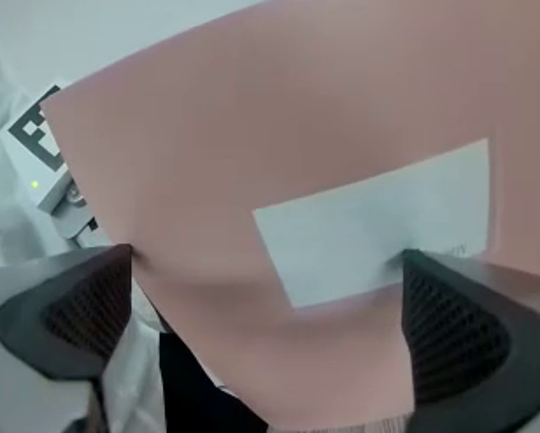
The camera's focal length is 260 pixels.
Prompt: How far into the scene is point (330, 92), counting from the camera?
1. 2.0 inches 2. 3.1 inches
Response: 2

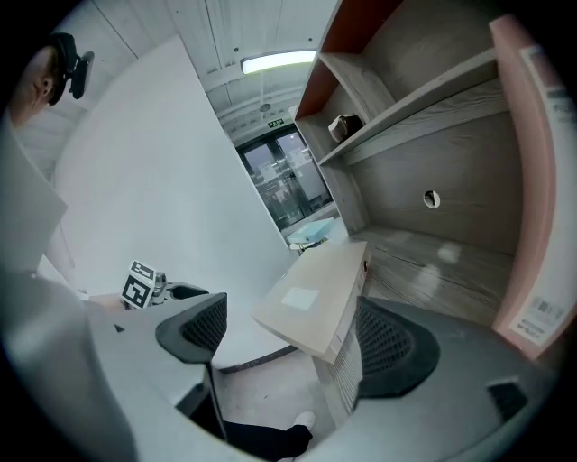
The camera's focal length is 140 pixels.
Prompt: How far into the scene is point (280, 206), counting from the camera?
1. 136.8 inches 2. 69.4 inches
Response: 1

